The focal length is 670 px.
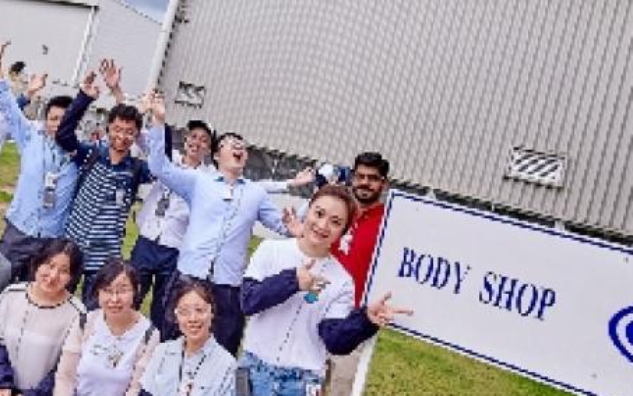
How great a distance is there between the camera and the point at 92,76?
4.84 meters

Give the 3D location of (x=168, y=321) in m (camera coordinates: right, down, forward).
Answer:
(-1.09, 0.90, 4.82)

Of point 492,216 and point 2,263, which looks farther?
point 2,263

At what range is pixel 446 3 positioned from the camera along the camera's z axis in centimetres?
1168

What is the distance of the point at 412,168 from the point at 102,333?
8.65 metres

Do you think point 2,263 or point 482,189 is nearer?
point 2,263

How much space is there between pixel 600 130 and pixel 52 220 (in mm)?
8502

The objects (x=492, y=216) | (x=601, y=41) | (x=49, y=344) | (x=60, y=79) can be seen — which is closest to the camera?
(x=492, y=216)

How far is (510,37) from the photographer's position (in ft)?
36.8

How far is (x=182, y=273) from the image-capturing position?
5105mm

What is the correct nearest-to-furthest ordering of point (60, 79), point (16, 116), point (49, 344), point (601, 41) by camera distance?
point (49, 344) < point (16, 116) < point (601, 41) < point (60, 79)

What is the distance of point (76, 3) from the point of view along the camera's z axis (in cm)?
2643

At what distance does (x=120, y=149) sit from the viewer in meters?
5.11

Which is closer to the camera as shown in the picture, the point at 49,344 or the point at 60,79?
the point at 49,344

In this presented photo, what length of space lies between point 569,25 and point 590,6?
0.40 m

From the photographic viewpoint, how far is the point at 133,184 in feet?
17.5

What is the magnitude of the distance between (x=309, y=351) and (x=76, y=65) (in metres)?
25.5

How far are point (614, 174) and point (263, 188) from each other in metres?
7.21

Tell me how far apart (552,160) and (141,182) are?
751 centimetres

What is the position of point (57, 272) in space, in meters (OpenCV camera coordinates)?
(-1.54, 0.44, 3.84)

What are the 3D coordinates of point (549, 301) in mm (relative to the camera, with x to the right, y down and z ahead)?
(1019, 453, 3063)

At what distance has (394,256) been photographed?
11.1ft

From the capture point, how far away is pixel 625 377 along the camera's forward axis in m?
2.90
